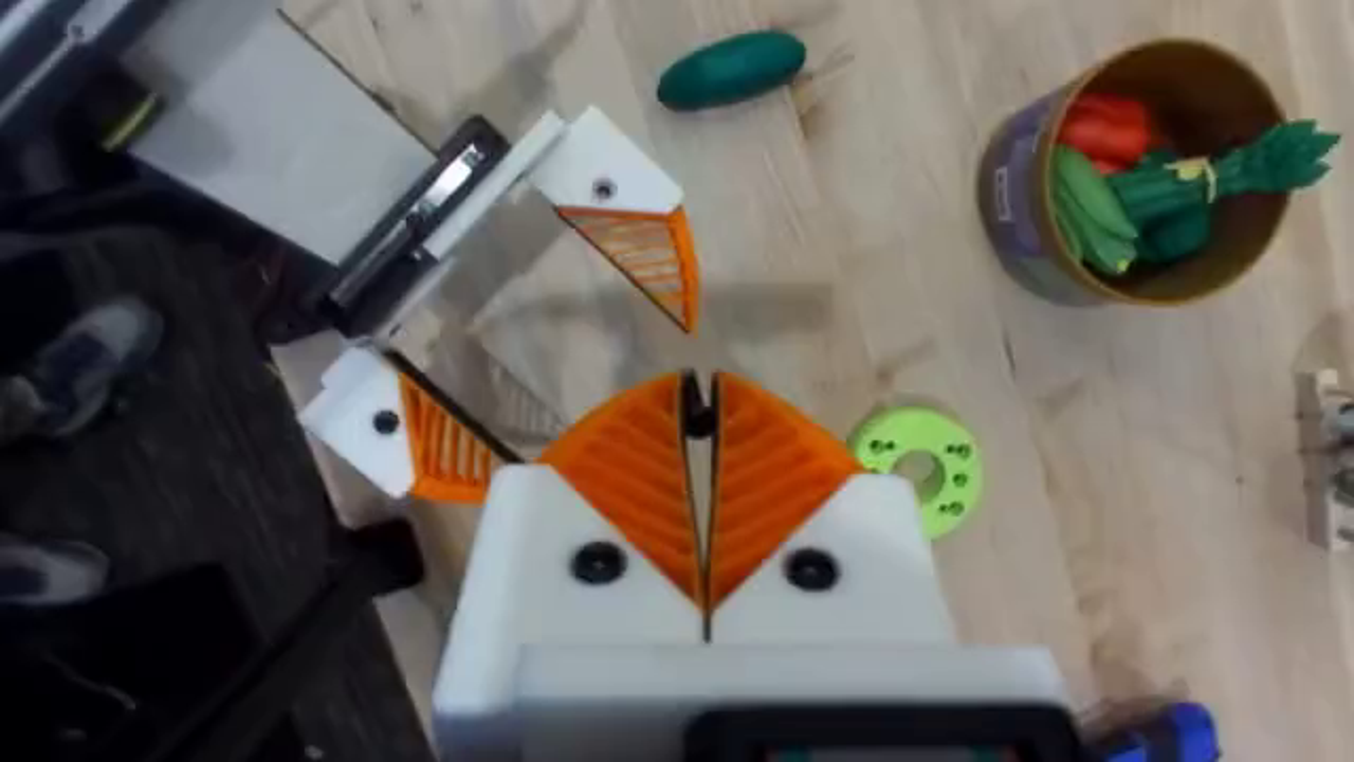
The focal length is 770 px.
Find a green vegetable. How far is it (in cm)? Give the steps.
Location: (730, 70)
Opposite edges: (656, 95), (805, 46)
Size in pixels = √((805 - 656)² + (95 - 46)²) = 157 px
Physical size ≈ 9.2 cm
Depth = focal length × physical size / size in pixels = 770 × 9.2 / 157 = 45.1 cm
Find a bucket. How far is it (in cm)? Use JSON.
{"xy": [1154, 159], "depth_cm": 44.4}
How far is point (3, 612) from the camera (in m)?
1.302
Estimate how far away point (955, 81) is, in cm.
49.0
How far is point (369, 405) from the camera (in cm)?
31.0
